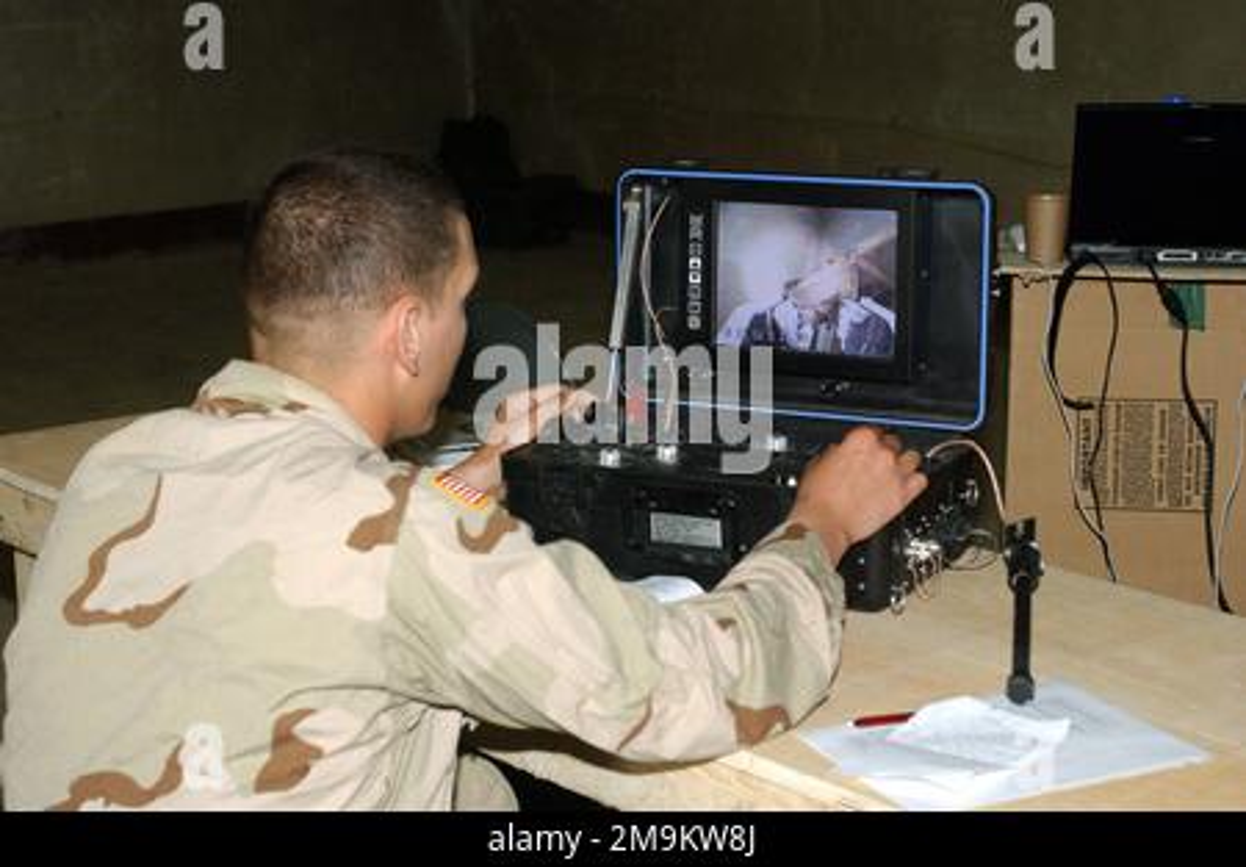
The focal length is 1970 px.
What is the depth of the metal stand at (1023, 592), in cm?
195.2
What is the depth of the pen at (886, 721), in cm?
183.7
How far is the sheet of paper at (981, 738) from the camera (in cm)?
176.6
